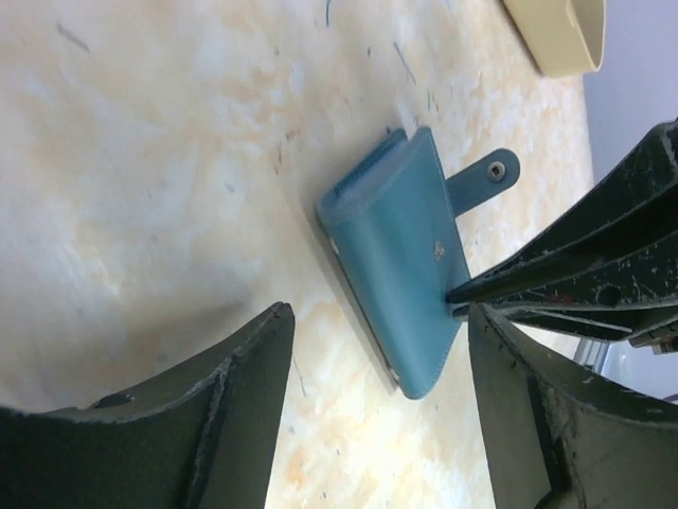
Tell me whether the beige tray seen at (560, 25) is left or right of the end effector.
Right
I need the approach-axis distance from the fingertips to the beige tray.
0.261 m
